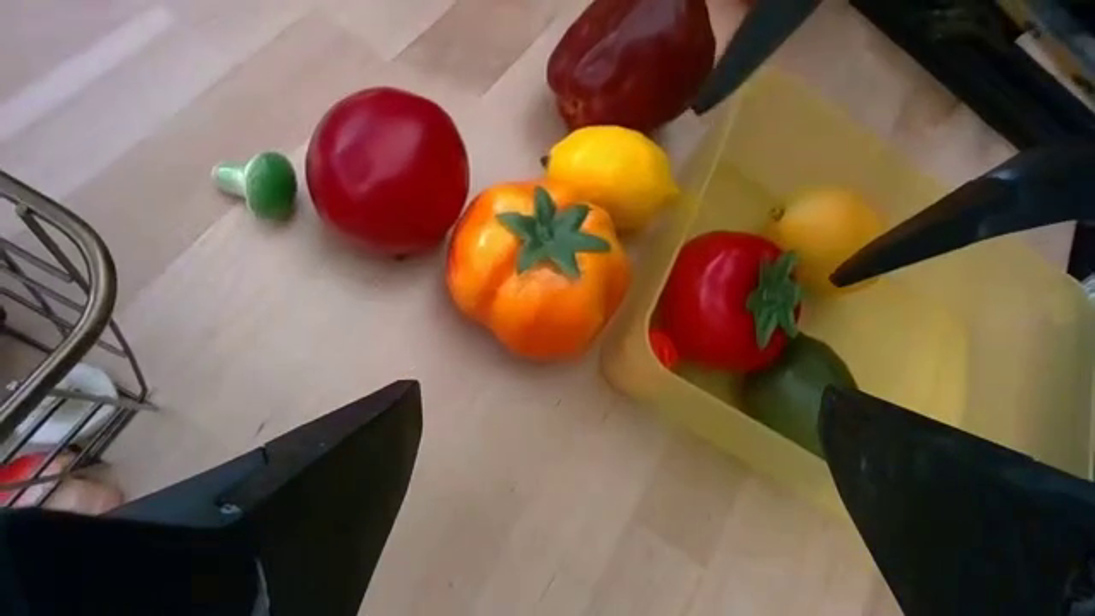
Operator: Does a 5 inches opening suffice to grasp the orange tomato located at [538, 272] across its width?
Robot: yes
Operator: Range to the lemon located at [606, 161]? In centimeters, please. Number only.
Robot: 26.8
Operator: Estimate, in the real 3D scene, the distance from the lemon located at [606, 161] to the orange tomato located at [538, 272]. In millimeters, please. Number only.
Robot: 80
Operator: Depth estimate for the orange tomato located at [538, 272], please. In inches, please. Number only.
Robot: 8.7
